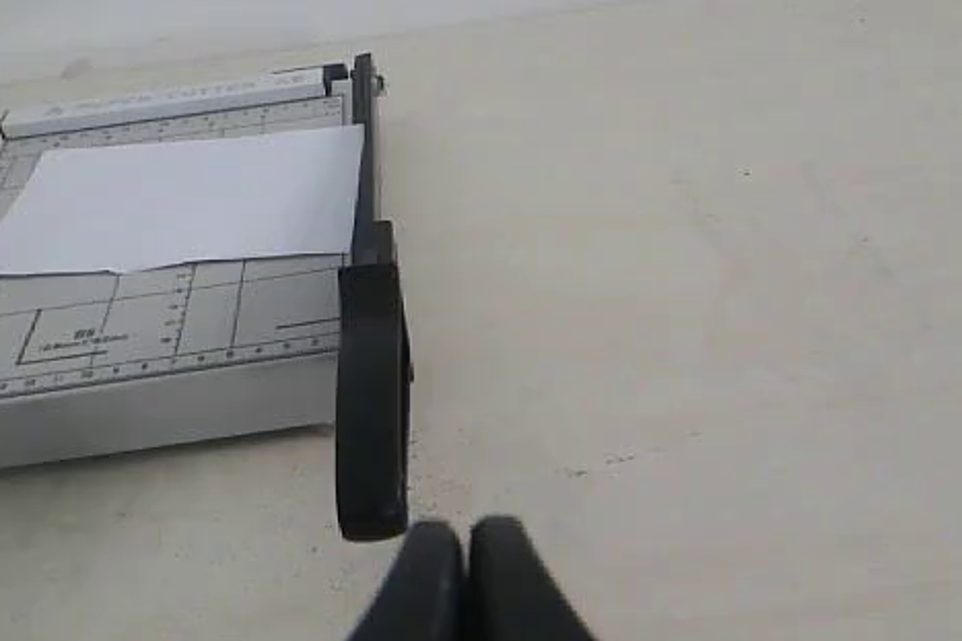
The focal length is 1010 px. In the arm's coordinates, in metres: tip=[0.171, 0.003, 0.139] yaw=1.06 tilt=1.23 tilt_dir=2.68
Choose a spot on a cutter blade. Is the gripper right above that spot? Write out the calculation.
Cutter blade: pixel (371, 384)
Spot straight below the gripper: below the image
Error right in the image ≈ -0.037 m
Error up in the image ≈ 0.137 m
Image right, in the arm's axes = (cos(yaw), sin(yaw)) = (cos(1.06), sin(1.06)) = (0.489, 0.872)
Image up, in the arm's axes = (-sin(yaw), cos(yaw)) = (-0.872, 0.489)
Move = error right × image right + error up × image up = -0.037 × (0.489, 0.872) + 0.137 × (-0.872, 0.489) = (-0.138, 0.035) m
Target = tip + move = (0.171, 0.003) + (-0.138, 0.035) = (0.033, 0.038) m
Distance to move = √((-0.138)² + 0.035²) = 0.142 m
Lined up (within 0.02 m)? 0.142 ≥ 0.02, so no
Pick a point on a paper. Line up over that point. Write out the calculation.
Paper: pixel (174, 203)
Spot straight below the gripper: below the image
Error right in the image ≈ -0.145 m
Error up in the image ≈ 0.305 m
Image right, in the arm's axes = (cos(yaw), sin(yaw)) = (cos(1.06), sin(1.06)) = (0.489, 0.872)
Image up, in the arm's axes = (-sin(yaw), cos(yaw)) = (-0.872, 0.489)
Move = error right × image right + error up × image up = -0.145 × (0.489, 0.872) + 0.305 × (-0.872, 0.489) = (-0.337, 0.023) m
Target = tip + move = (0.171, 0.003) + (-0.337, 0.023) = (-0.166, 0.026) m
Distance to move = √((-0.337)² + 0.023²) = 0.338 m
Lined up already (within 0.02 m)? 0.338 ≥ 0.02, so no
